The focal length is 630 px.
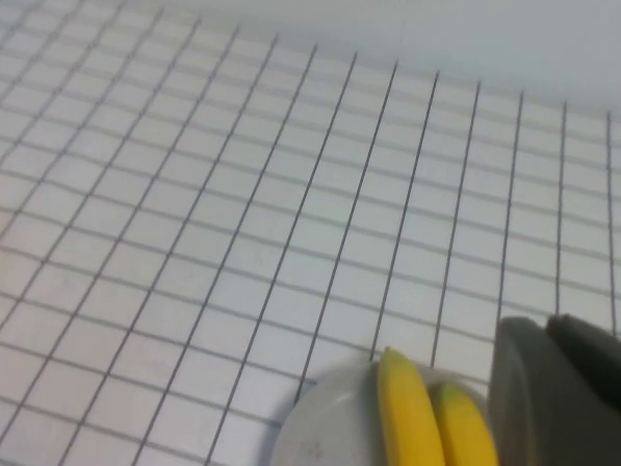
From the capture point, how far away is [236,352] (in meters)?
0.51

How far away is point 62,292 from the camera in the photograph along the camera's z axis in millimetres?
535

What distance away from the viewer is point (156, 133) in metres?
0.67

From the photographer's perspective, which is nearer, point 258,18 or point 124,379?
point 124,379

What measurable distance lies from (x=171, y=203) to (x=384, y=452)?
0.30m

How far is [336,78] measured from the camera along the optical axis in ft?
2.42

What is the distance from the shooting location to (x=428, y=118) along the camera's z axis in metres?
0.70

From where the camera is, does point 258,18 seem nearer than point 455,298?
No

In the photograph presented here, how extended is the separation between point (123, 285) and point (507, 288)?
0.34m

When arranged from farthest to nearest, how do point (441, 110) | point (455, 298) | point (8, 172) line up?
1. point (441, 110)
2. point (8, 172)
3. point (455, 298)

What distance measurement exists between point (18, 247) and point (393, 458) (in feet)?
1.23

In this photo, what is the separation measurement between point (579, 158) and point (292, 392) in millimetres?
405

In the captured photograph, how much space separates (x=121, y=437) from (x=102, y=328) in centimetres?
9.8

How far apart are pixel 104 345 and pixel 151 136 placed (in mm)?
247

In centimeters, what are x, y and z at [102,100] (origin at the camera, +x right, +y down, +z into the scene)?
(-22.6, -14.4, 69.3)

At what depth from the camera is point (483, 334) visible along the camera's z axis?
1.738 feet

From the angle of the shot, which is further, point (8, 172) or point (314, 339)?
point (8, 172)

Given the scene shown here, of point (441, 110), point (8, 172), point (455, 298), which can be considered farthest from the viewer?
point (441, 110)

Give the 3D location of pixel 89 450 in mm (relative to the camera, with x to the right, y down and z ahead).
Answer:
(-157, 155, 448)

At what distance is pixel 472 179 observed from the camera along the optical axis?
25.45 inches

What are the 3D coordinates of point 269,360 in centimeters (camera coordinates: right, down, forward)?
(-3.3, 10.2, 50.4)

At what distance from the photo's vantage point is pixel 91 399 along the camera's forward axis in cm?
47.3

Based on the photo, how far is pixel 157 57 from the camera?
2.442 feet
